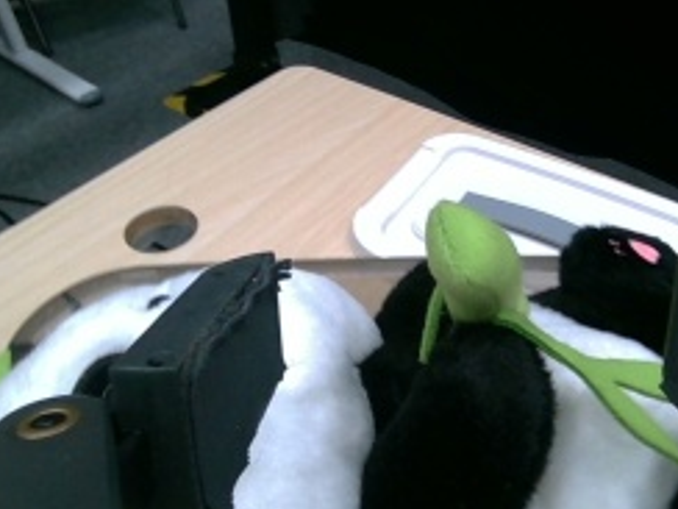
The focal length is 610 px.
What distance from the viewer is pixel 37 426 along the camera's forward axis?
0.231ft

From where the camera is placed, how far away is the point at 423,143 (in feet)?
1.66

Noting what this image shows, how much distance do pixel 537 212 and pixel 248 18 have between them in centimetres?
136.7

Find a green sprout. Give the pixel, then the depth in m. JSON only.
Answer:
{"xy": [473, 265], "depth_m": 0.204}

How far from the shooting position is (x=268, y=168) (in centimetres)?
48.7

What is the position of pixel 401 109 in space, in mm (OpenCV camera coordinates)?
(58, -131, 545)

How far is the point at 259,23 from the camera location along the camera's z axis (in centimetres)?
162.2

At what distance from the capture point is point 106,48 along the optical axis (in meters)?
2.05

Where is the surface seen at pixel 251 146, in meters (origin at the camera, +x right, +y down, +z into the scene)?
(-0.069, -0.089, 0.510)

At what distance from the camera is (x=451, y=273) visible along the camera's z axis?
0.20 meters

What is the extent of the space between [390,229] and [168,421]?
1.187 feet

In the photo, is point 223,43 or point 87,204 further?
point 223,43

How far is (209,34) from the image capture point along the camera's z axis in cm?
211.5

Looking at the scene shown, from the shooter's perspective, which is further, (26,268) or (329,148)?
(329,148)

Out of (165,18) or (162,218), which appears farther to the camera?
(165,18)

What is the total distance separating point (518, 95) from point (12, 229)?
1078 millimetres

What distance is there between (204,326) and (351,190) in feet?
1.27

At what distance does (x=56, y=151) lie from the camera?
164.9 centimetres
